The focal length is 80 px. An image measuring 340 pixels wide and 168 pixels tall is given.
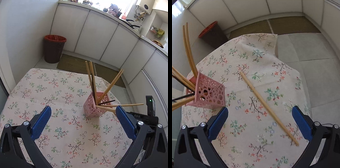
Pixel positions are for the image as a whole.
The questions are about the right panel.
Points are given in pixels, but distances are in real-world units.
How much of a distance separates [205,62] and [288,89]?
14.16 inches

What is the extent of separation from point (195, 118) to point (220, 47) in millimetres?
322

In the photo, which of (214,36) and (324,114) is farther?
(214,36)

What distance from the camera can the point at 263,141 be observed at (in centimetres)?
14.3

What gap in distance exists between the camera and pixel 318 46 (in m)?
0.419

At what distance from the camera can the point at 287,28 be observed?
0.573 meters

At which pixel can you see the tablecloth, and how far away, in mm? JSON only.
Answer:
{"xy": [261, 51], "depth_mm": 227}

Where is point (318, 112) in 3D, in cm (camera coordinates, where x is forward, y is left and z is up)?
(30.9, -33.6, -15.4)

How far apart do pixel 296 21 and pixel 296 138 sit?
97.9cm

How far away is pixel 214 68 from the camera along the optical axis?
272mm

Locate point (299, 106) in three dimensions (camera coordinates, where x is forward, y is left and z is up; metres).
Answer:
(0.152, -0.095, -0.050)

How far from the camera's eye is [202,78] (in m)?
0.163

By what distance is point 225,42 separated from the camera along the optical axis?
2.543 feet

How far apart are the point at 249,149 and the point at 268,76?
0.629ft

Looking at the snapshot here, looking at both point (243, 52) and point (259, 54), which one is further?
point (243, 52)

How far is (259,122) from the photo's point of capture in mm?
162

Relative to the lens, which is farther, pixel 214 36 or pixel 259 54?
pixel 214 36

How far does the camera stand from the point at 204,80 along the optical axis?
0.555 feet

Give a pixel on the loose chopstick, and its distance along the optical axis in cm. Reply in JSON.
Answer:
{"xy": [268, 107], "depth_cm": 16.7}
